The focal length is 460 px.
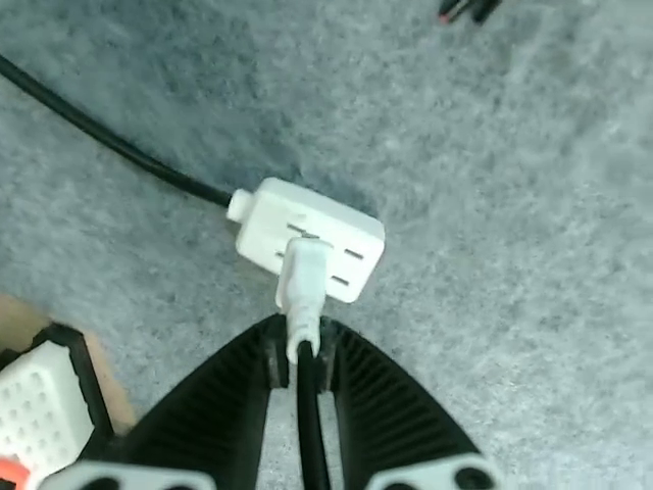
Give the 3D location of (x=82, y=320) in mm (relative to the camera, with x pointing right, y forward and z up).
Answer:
(-108, 196, -31)

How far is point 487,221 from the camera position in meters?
0.178

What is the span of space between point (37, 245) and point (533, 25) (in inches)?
7.81

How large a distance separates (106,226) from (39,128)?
4.1cm

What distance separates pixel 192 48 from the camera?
153 mm

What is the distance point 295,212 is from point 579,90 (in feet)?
0.346

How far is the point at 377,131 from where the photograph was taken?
0.164m

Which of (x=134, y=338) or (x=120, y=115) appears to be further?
(x=134, y=338)

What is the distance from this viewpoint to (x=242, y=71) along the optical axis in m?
0.156

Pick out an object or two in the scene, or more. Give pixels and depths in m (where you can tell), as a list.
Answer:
- white two-prong plug (304,279): 0.130 m
- white outlet block (342,240): 0.159 m
- black cord (103,138)

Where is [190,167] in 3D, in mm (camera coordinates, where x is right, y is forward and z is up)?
(-54, 170, 29)

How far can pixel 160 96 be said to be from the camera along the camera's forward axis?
0.523ft

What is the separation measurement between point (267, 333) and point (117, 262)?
10.2 centimetres

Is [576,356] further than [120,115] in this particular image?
Yes

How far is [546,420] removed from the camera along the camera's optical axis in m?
0.219

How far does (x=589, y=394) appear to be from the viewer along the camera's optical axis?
0.213m

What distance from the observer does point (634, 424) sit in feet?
0.725

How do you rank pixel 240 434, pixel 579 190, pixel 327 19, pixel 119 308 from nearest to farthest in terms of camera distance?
pixel 240 434, pixel 327 19, pixel 579 190, pixel 119 308
